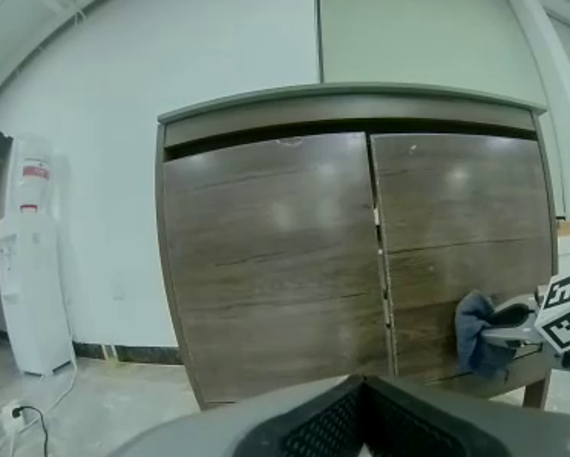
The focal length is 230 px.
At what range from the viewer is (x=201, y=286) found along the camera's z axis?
15.22 inches

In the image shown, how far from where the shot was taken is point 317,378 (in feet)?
1.12

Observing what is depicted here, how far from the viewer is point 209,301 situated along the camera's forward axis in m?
0.38

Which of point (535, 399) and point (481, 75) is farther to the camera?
point (481, 75)

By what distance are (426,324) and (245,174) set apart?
15.22 inches

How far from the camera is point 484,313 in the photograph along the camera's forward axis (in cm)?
27.1

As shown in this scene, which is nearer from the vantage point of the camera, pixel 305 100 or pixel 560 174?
pixel 305 100

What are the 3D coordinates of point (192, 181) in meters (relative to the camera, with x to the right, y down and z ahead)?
(-0.160, -0.081, 0.410)

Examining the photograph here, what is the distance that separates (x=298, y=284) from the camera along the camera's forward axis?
35.4 centimetres

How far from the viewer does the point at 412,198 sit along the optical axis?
32.3cm

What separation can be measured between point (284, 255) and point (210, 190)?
165 millimetres

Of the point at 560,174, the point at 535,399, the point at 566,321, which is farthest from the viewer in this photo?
the point at 560,174

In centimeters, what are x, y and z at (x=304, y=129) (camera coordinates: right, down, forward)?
(2.6, -16.5, 38.1)

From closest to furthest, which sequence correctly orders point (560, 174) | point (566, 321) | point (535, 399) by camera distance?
point (566, 321) → point (535, 399) → point (560, 174)

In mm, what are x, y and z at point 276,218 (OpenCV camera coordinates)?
(-13, -16, 369)

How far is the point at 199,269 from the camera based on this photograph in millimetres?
389

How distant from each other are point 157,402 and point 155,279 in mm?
510

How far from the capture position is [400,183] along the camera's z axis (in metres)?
0.33

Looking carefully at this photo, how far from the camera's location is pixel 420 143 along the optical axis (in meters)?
0.33

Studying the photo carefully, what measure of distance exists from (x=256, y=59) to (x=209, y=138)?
88.8 centimetres

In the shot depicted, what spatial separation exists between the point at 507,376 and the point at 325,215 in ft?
1.54

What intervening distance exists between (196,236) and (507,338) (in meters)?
0.52

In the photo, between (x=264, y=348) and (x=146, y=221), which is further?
(x=146, y=221)
